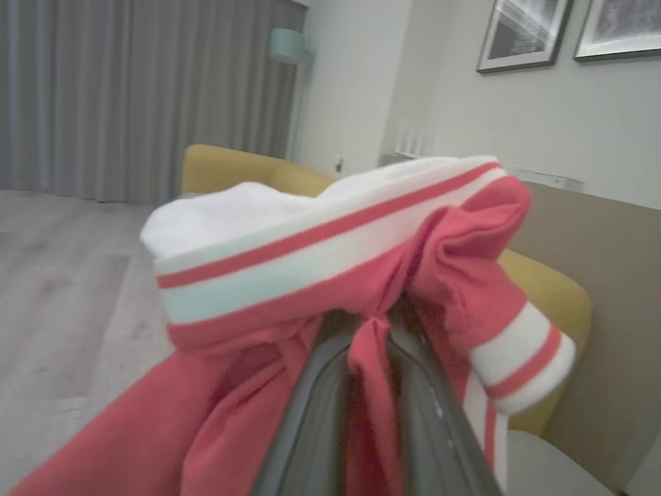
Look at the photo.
**Can you estimate how far the point at 150,74 is from the point at 23,357 in cm? Digits only.**
261.4

**Can you estimate how far the point at 62,419 is from the point at 34,19 in cm? Digits only.**
304.9

**Can you estimate how far the point at 589,442 is from the point at 551,284 in cm? Digits only.**
45.8

**I want to know how far the point at 551,284 is from the camera. Give it in cm. Digits only.**
74.8

**Checking: how far is the point at 589,442 from my camera right now in cm? Digits only.**
78.0

